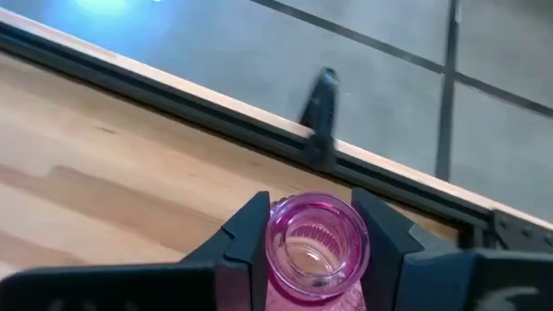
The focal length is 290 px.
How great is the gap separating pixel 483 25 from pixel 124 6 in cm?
224.7

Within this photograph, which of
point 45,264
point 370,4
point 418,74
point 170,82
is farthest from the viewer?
point 370,4

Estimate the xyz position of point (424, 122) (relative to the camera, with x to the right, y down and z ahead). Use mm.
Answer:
(753, -166, 1476)

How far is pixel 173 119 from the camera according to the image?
257 mm

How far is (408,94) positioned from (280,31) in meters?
0.766

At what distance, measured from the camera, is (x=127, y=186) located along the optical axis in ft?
0.738

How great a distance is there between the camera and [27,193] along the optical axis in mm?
211

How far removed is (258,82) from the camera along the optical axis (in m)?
1.394

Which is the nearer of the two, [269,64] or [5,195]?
[5,195]

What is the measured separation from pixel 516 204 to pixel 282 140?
5.205ft

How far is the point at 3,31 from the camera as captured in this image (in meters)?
0.257

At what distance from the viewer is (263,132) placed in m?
0.254

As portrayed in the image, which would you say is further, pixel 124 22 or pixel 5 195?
pixel 124 22

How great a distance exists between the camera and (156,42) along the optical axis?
4.569 ft

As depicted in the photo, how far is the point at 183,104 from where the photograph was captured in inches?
10.02

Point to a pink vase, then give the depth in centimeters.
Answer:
(316, 248), 8.5 centimeters

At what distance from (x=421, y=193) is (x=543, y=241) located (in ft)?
0.337

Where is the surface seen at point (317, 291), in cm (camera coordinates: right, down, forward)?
(1.1, 3.5, 7.6)
